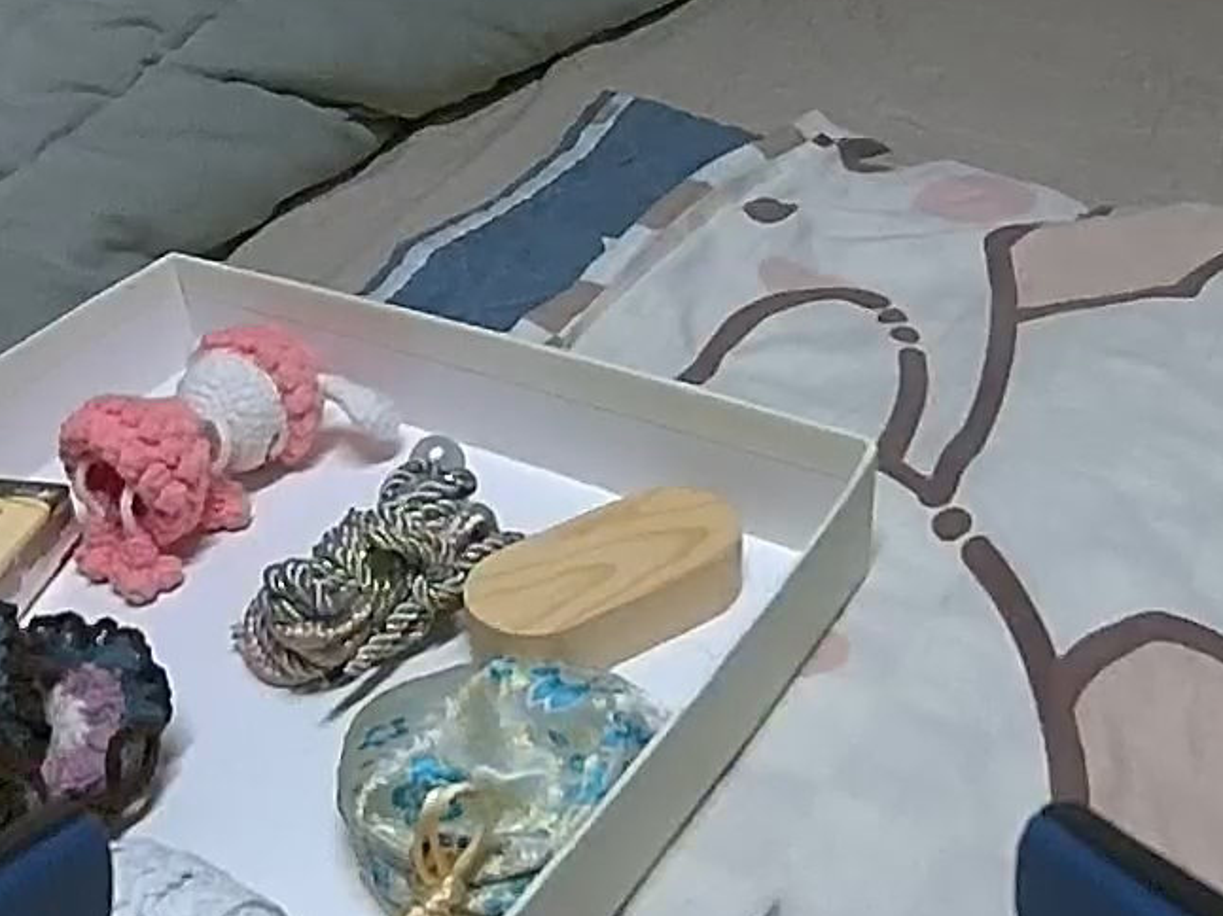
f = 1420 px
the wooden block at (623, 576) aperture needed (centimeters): 4.7
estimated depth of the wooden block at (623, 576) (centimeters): 41.4
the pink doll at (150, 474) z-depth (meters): 0.439
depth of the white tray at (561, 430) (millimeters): 483
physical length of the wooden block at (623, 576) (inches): 3.5
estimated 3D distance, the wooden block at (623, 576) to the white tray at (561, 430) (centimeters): 8.4
